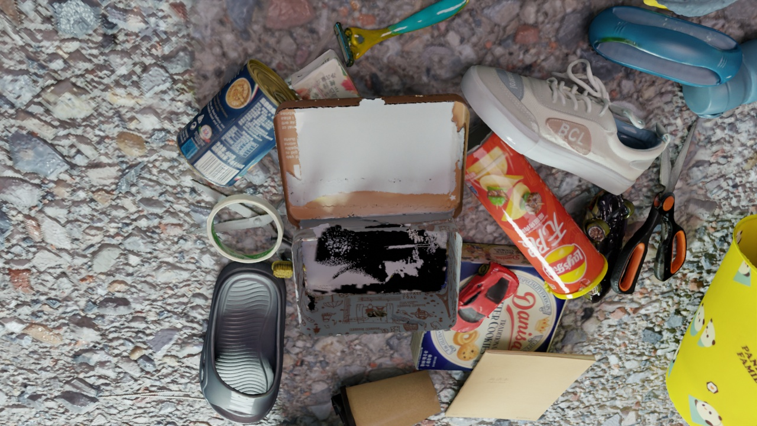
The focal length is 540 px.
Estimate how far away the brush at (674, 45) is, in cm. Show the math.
Edges: (589, 26), (740, 69)
Real size across the view ~ 15.1 cm
Apparent size = sqrt((740 - 589)**2 + (69 - 26)**2) = 157 px
Distance = focal length * real size / apparent size = 540 * 15.1 / 157 = 51.9 cm
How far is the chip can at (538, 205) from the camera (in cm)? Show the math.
Edges: (470, 136), (593, 289)
Real size across the view ~ 21.7 cm
Apparent size = sqrt((593 - 470)**2 + (289 - 136)**2) = 196 px
Distance = focal length * real size / apparent size = 540 * 21.7 / 196 = 59.8 cm
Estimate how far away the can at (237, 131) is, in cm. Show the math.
Edges: (283, 80), (195, 171)
Real size across the view ~ 12.6 cm
Apparent size = sqrt((283 - 195)**2 + (171 - 80)**2) = 127 px
Distance = focal length * real size / apparent size = 540 * 12.6 / 127 = 53.6 cm
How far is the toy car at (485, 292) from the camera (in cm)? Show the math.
Edges: (451, 328), (513, 272)
Real size across the view ~ 10.1 cm
Apparent size = sqrt((513 - 451)**2 + (328 - 272)**2) = 84 px
Distance = focal length * real size / apparent size = 540 * 10.1 / 84 = 64.9 cm
